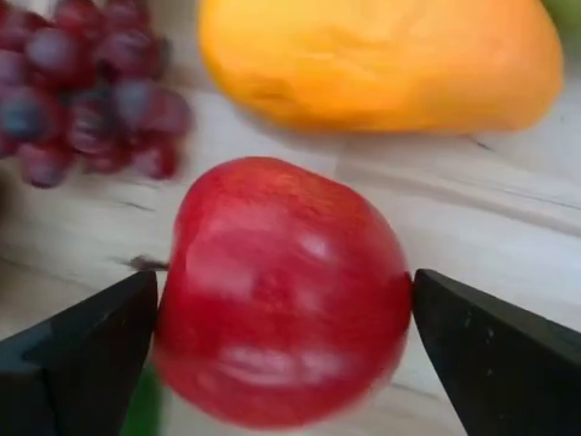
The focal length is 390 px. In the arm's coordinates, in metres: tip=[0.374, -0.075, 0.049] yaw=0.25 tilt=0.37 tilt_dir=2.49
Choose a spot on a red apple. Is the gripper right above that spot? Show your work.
Red apple: at (280, 291)
Going straight down, the gripper lands at: (283, 286)
Offset right in the image ≈ 0.002 m
Offset up in the image ≈ 0.003 m
Image right, in the arm's axes = (cos(yaw), sin(yaw)) = (cos(0.25), sin(0.25)) = (0.969, 0.247)
Image up, in the arm's axes = (-sin(yaw), cos(yaw)) = (-0.247, 0.969)
Move = offset right × image right + offset up × image up = 0.002 × (0.969, 0.247) + 0.003 × (-0.247, 0.969) = (0.001, 0.003) m
New position = tip + move = (0.374, -0.075) + (0.001, 0.003) = (0.375, -0.072) m
Length of the move = √(0.001² + 0.003²) = 0.003 m
Lined up (within 0.02 m)? 0.003 < 0.02, so yes
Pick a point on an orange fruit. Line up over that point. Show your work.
Orange fruit: at (378, 61)
Going straight down, the gripper lands at: (283, 286)
Offset right in the image ≈ 0.024 m
Offset up in the image ≈ 0.063 m
Image right, in the arm's axes = (cos(yaw), sin(yaw)) = (cos(0.25), sin(0.25)) = (0.969, 0.247)
Image up, in the arm's axes = (-sin(yaw), cos(yaw)) = (-0.247, 0.969)
Move = offset right × image right + offset up × image up = 0.024 × (0.969, 0.247) + 0.063 × (-0.247, 0.969) = (0.008, 0.067) m
New position = tip + move = (0.374, -0.075) + (0.008, 0.067) = (0.382, -0.008) m
Length of the move = √(0.008² + 0.067²) = 0.067 m
Lined up before the move (within 0.02 m)? 0.067 ≥ 0.02, so no
